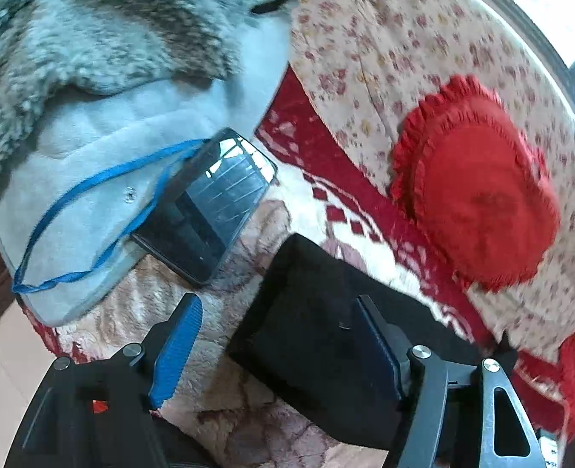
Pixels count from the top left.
Q1. Pixel [355, 280] closer than 10 centimetres to the lens? Answer yes or no.
A1. No

Q2. Point to the plush red-and-cream blanket, then give the depth in cm.
A2. [263, 439], 15.9 centimetres

Q3. Give me the range from the camera to pixel [142, 158]. Reply in plain English.
A3. It's 17.7 centimetres away.

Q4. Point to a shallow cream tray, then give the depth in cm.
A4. I can't answer that: there isn't a shallow cream tray in the photo.

Q5. Give a pixel on the grey fleecy jacket, and its distance along the optical axis in cm.
A5. [88, 64], 10.7 centimetres

Q6. Report the depth value at the dark-screened phone. Reply in plain English.
A6. Roughly 22.3 centimetres from the viewpoint.

Q7. Locate the floral quilt with one point.
A7. [365, 43]

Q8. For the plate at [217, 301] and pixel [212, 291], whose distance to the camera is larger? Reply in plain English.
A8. This photo doesn't show any plate.

